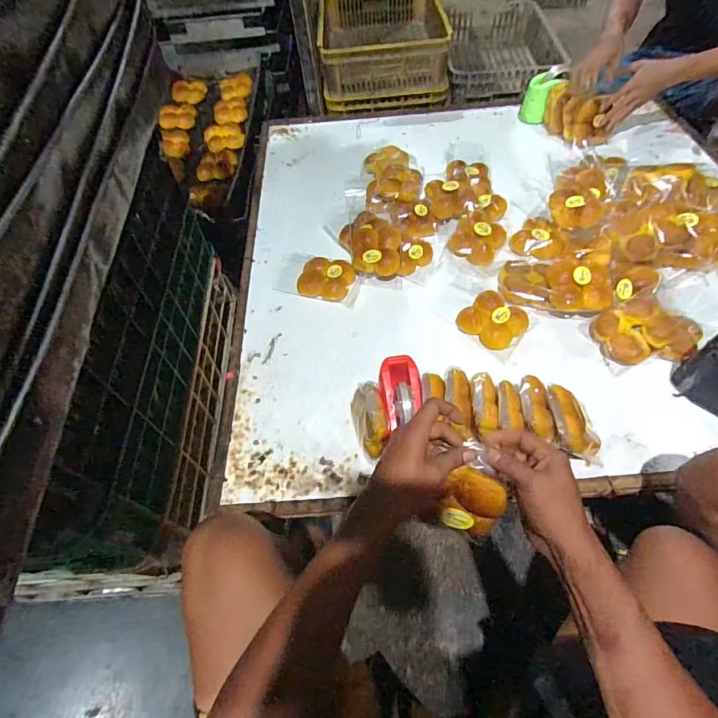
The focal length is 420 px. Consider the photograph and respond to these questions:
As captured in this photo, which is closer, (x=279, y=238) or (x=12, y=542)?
(x=12, y=542)

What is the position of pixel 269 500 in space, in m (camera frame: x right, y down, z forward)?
(-0.149, 0.236, 0.693)

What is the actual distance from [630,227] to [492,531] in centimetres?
68.3

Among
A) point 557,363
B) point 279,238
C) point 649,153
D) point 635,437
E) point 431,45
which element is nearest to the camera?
point 635,437

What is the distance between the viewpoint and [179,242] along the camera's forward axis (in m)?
0.681

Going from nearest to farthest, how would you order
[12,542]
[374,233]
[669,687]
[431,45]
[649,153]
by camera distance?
1. [12,542]
2. [669,687]
3. [374,233]
4. [649,153]
5. [431,45]

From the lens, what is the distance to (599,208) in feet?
2.936

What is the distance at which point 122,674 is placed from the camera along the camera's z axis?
842 mm

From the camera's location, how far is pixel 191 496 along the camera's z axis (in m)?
0.650

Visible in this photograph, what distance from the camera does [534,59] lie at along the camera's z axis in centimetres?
176.5

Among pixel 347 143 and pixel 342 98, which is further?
pixel 342 98

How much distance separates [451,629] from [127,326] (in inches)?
31.82

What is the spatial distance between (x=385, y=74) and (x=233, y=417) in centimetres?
124.5

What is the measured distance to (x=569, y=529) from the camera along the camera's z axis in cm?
38.8

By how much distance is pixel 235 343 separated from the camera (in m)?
0.870

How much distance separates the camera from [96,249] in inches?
15.32

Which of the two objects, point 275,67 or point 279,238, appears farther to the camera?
point 275,67

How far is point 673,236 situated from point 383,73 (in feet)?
3.403

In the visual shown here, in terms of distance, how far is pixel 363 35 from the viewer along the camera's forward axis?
5.865ft

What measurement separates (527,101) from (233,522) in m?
1.394

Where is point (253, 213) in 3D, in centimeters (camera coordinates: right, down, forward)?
(-28.1, -38.6, 110.7)

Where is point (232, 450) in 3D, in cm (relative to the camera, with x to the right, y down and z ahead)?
(-22.8, 16.4, 75.0)

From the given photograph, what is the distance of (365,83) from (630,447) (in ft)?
4.414
